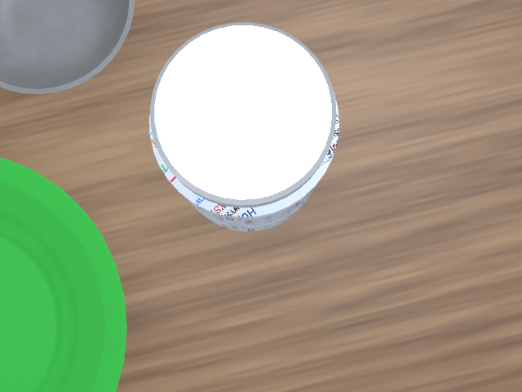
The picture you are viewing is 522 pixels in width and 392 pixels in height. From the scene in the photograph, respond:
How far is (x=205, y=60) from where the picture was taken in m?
0.269

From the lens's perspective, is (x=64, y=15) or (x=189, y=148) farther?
(x=64, y=15)

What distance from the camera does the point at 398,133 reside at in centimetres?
40.1

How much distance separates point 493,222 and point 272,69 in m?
0.193

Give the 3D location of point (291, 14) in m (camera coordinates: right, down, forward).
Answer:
(0.018, -0.109, 0.409)

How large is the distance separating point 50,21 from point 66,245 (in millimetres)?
134

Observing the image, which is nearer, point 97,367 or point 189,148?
point 189,148

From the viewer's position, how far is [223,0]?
41.0 cm

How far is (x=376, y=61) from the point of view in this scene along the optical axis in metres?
0.406

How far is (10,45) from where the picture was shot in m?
0.401

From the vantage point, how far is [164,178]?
39.8 centimetres

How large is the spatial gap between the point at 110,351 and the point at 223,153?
0.161 metres

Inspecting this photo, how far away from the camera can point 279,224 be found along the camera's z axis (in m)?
0.388

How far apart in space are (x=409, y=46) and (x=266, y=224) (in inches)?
5.74

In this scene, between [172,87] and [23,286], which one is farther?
[23,286]

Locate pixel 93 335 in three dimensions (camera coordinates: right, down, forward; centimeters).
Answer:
(-9.2, 7.7, 37.5)

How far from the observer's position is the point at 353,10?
40.9 centimetres
